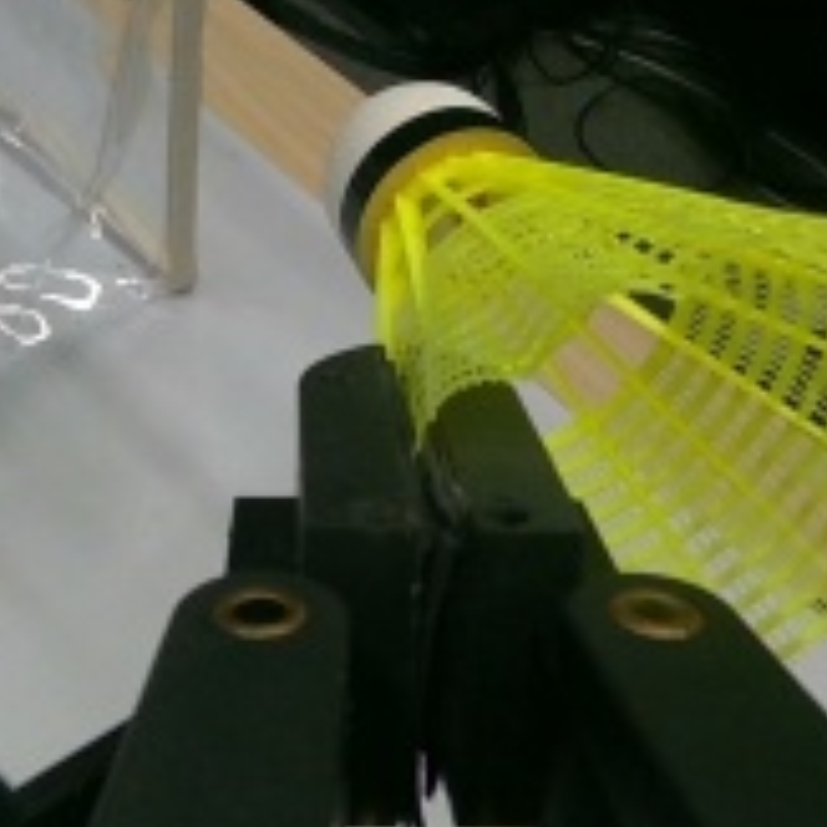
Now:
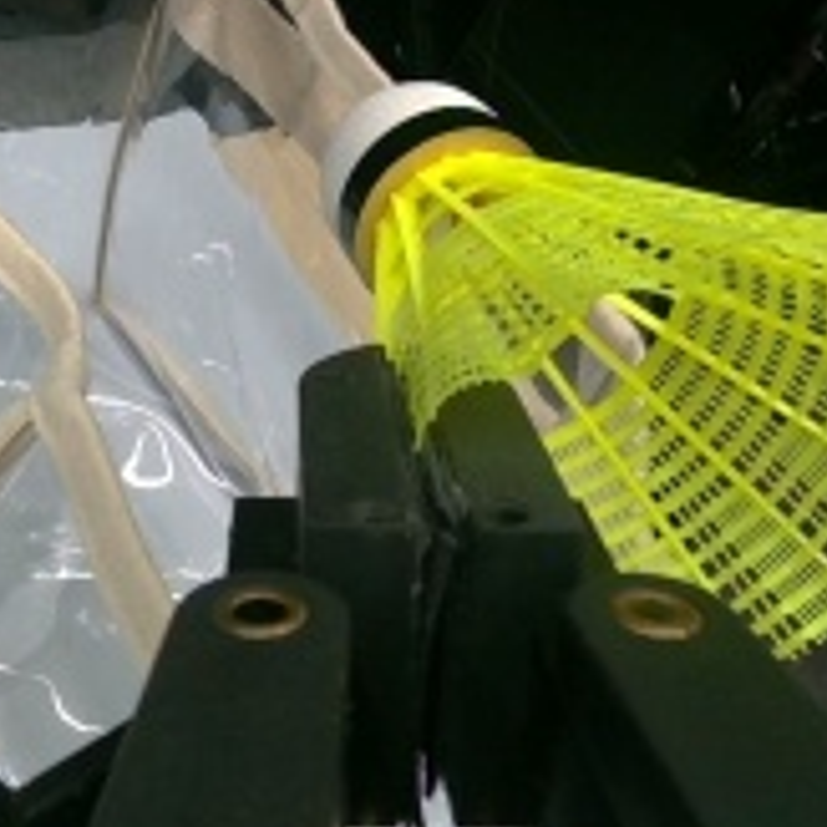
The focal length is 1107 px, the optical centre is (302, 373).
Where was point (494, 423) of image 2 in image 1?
on the gripper
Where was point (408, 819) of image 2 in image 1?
on the gripper
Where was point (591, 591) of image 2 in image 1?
on the gripper
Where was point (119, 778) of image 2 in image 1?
on the gripper
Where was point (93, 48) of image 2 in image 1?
out of view
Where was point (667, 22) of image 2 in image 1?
out of view
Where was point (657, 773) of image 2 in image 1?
on the gripper
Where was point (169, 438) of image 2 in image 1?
out of view
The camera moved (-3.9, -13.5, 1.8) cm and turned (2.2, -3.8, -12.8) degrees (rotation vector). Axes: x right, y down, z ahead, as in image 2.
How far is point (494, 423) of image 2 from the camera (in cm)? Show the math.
Same point in image 1: it moves with the camera, so can't triangulate
Depth ≈ 9.3 cm
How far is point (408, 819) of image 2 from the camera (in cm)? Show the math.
Same point in image 1: it moves with the camera, so can't triangulate
Depth ≈ 8.2 cm
